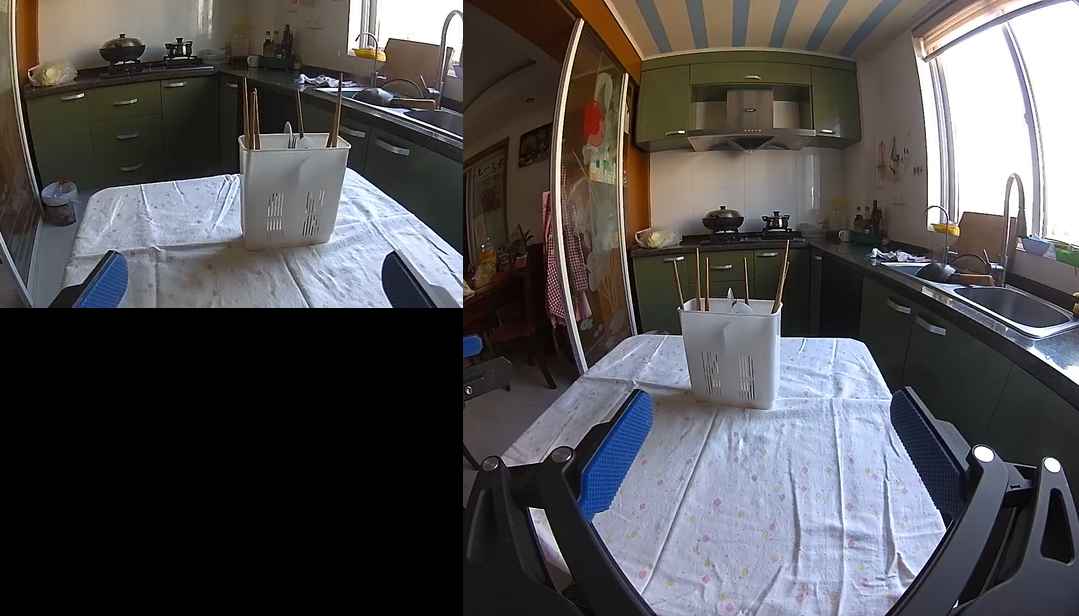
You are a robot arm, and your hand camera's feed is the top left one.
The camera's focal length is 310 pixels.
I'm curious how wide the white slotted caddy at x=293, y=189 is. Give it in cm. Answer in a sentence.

The width across the white slotted caddy at x=293, y=189 works out to 13.8 cm.

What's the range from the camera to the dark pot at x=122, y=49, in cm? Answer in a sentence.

Relative to the camera, the dark pot at x=122, y=49 sits at a depth of 176.3 cm.

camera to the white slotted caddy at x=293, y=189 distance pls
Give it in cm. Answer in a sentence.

In camera coordinates, the white slotted caddy at x=293, y=189 has a depth of 40.4 cm.

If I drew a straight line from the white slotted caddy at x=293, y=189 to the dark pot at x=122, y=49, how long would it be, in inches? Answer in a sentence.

From the white slotted caddy at x=293, y=189 to the dark pot at x=122, y=49 it is 71.4 in.

